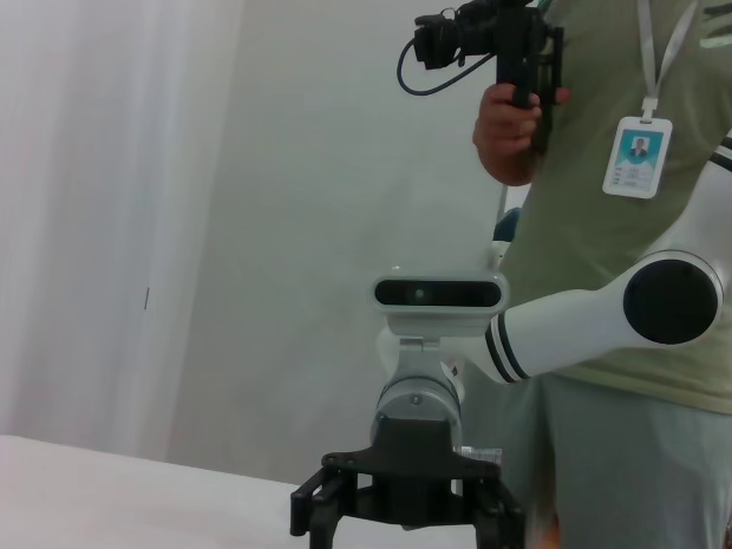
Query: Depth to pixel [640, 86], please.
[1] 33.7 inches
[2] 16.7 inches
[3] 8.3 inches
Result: 1
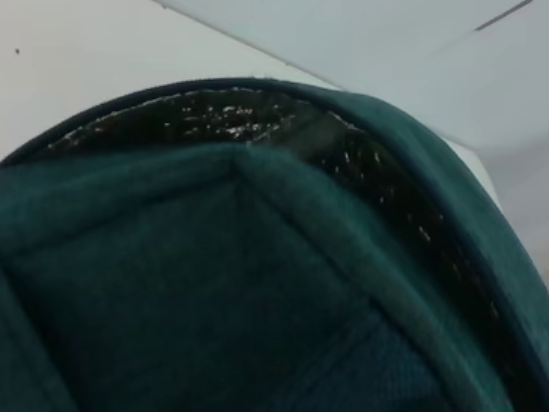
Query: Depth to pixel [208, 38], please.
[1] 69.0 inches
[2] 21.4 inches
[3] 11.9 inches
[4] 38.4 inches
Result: 2
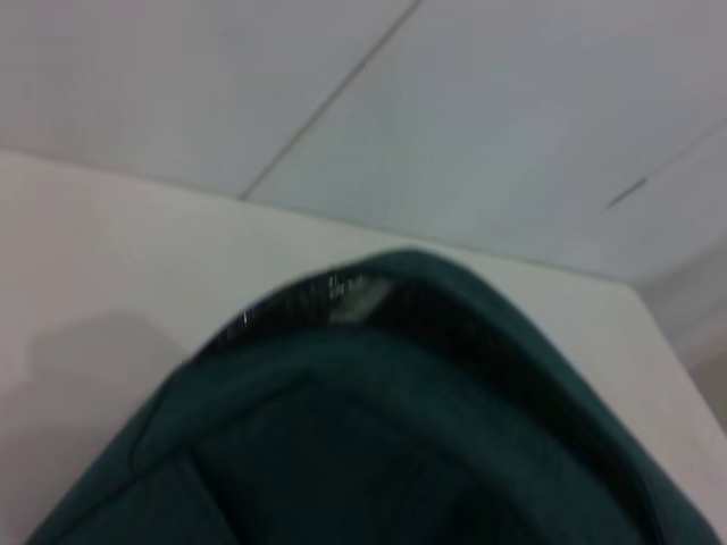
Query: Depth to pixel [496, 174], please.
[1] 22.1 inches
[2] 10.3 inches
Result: 1
